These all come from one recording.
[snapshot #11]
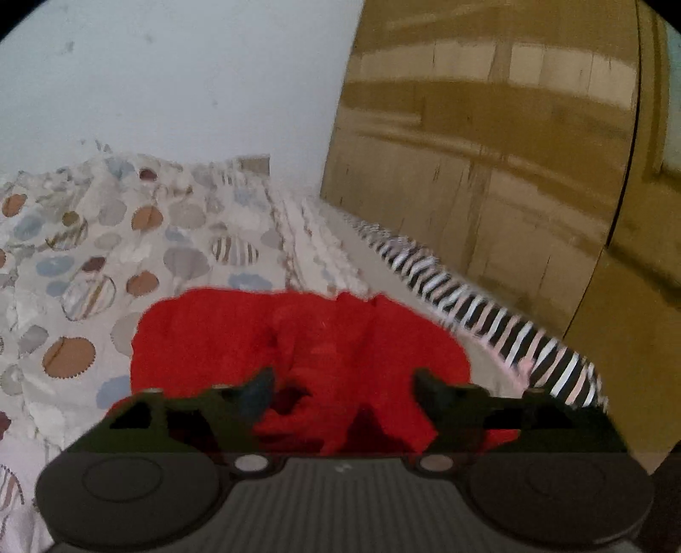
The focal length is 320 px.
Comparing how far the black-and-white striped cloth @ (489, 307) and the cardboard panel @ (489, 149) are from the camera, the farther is the cardboard panel.
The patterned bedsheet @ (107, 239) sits 39 cm from the camera.
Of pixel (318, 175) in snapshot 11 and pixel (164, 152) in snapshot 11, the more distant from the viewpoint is pixel (318, 175) in snapshot 11.
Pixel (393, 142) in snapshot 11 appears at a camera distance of 109 cm.
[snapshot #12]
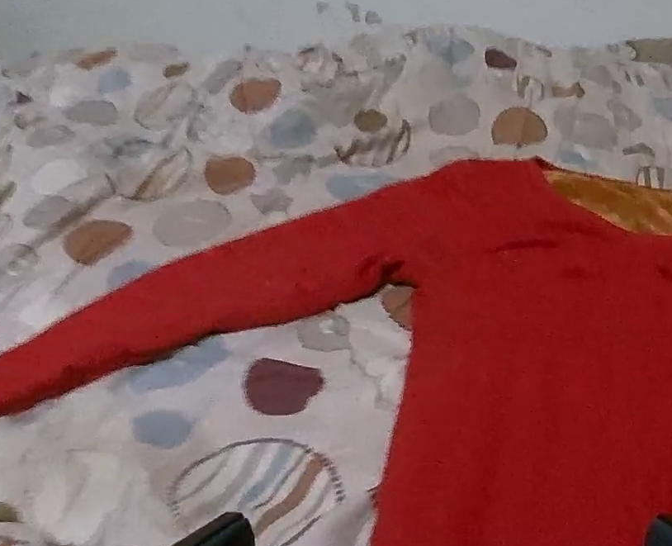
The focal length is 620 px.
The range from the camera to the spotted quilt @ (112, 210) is 55 cm.
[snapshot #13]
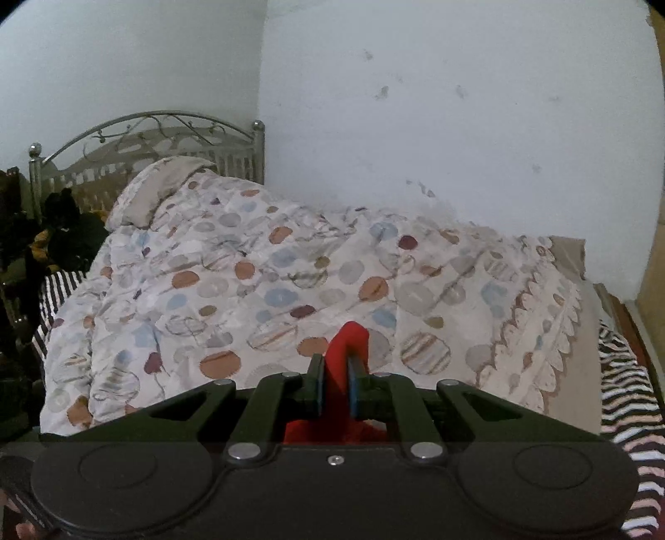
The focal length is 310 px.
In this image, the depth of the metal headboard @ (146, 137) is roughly 132 cm.
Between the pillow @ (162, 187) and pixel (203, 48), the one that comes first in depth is the pillow @ (162, 187).
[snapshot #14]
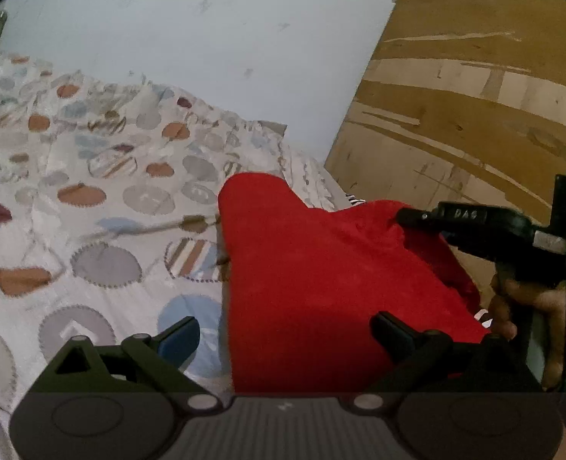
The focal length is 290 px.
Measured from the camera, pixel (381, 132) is 122 cm away.
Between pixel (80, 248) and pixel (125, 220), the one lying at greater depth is pixel (125, 220).
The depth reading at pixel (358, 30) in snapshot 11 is 117 cm.
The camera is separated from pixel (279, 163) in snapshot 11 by 141 cm.
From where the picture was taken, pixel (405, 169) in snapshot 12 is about 59 cm away.
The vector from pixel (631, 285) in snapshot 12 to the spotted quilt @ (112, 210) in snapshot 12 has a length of 45 cm.
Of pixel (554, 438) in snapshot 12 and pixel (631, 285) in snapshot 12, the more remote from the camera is pixel (631, 285) in snapshot 12.
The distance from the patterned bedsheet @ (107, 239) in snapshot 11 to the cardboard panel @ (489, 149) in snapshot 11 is 93 cm.
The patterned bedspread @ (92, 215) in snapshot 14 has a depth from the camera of 25 cm.
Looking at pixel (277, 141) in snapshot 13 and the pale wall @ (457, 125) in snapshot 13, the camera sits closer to the pale wall @ (457, 125) in snapshot 13.
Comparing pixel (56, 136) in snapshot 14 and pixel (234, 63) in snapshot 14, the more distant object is pixel (234, 63) in snapshot 14.
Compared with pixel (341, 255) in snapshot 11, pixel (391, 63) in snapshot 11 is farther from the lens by 47 cm.
